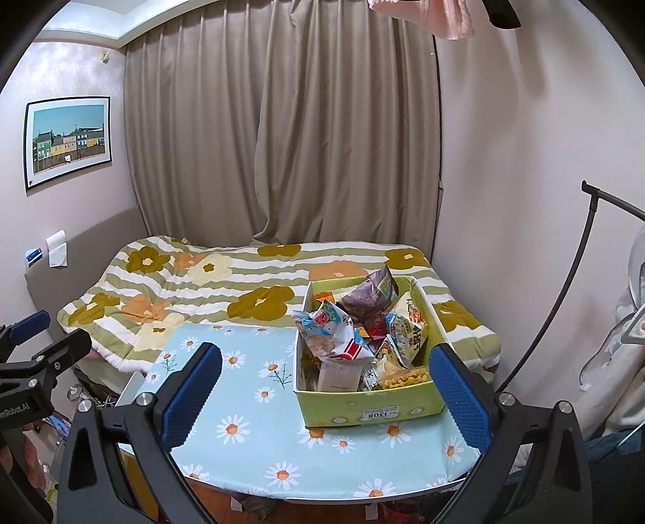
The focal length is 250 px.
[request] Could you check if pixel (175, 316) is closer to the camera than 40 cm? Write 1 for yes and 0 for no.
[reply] 0
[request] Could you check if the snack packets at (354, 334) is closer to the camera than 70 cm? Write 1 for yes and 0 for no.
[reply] 1
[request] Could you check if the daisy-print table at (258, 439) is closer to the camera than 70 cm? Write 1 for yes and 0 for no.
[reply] 1
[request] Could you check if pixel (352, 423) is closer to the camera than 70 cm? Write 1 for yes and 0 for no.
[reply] 1
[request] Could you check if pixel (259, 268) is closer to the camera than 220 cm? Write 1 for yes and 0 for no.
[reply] 1
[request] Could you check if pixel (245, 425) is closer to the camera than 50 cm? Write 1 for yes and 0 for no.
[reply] 1
